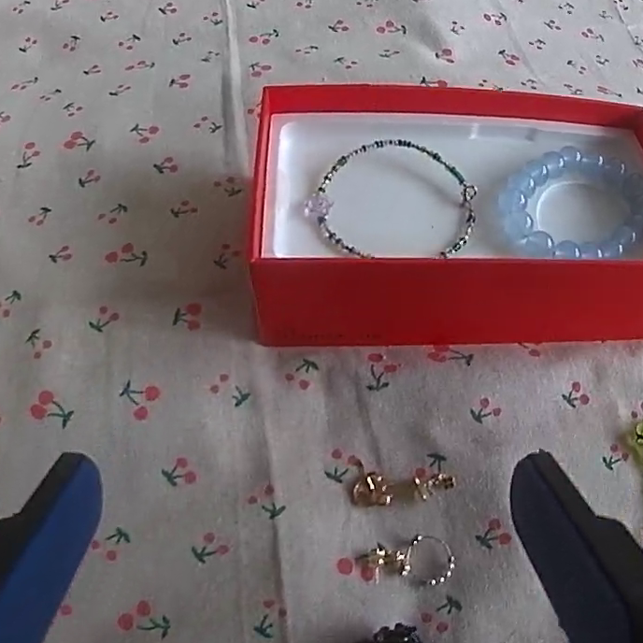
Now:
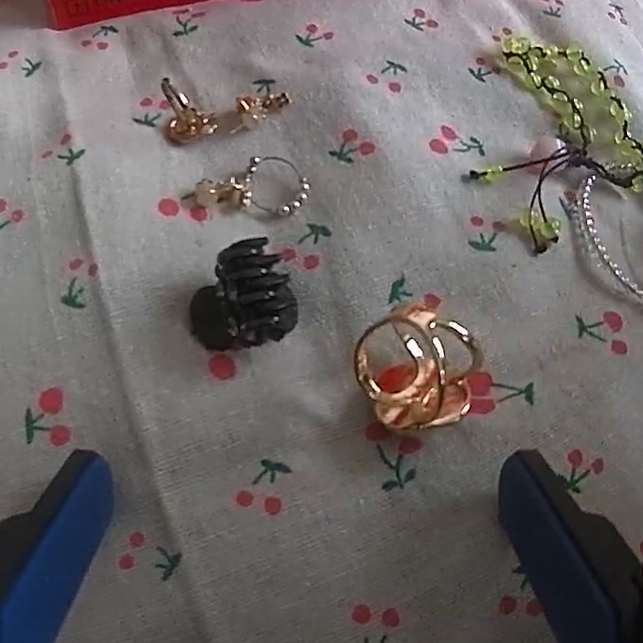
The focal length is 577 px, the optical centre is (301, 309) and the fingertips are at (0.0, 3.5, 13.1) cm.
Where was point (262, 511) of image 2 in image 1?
out of view
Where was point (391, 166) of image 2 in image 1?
[519, 558]
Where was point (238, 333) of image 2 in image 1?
out of view
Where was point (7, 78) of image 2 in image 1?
[217, 405]
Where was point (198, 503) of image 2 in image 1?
out of view
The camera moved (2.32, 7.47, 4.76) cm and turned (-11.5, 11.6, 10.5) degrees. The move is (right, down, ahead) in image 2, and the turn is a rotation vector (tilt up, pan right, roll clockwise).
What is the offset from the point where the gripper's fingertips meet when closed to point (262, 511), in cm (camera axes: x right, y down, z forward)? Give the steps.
Same point in image 1: out of view, so can't triangulate
Depth by eye ≈ 11.5 cm
Right of the camera ≈ -0.8 cm
Down from the camera ≈ 4.2 cm
From the fingertips = (right, down, depth) - fingertips = (-0.8, 4.2, 11.5) - (0.0, 3.5, 13.1) = (-0.8, 0.7, -1.6) cm
Would the fingertips close on that exact spot? yes
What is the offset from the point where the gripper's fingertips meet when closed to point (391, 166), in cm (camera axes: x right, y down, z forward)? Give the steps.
Same point in image 1: (519, 558)
Lens distortion: too large to triangulate
Depth by eye ≈ 15.3 cm
Right of the camera = (x - centre x) × depth / focal length = (391 - 301) × 15.3 / 577 = 2.4 cm
Down from the camera = (y - centre y) × depth / focal length = (166 - 309) × 15.3 / 577 = -3.8 cm
From the fingertips = (right, down, depth) - fingertips = (2.4, -3.8, 15.3) - (0.0, 3.5, 13.1) = (2.4, -7.3, 2.2) cm
Would the fingertips close on that exact spot? no
